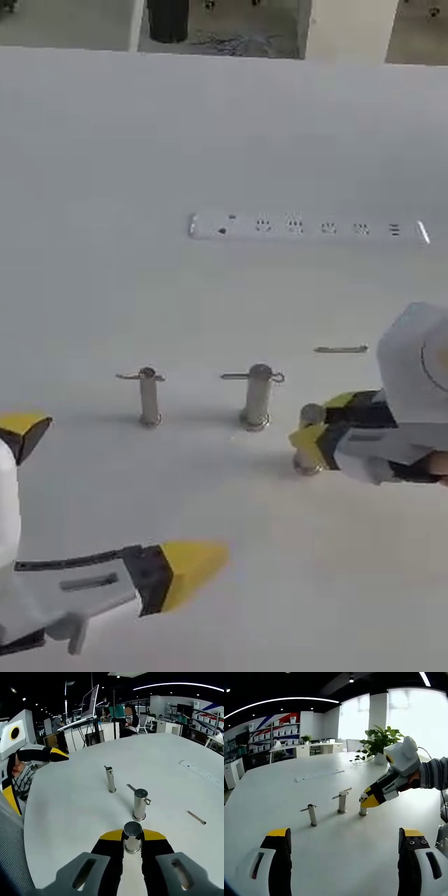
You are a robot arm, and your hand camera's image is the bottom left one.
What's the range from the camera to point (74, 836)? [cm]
Depth: 15.8 cm.
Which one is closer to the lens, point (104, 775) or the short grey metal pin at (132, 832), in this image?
The short grey metal pin at (132, 832) is the nearer one.
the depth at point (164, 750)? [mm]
417 mm.
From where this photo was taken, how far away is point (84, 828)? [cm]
About 17.0 cm.
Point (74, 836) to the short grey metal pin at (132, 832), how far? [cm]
Around 12.3 cm.
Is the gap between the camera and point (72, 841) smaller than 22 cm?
yep
